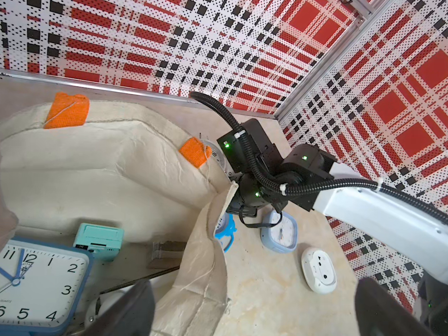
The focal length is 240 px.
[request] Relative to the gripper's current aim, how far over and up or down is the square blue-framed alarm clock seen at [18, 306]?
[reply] Jog 28.6 cm left and 19.6 cm down.
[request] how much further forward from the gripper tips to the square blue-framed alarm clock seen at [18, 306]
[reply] I'd say 12.1 cm.
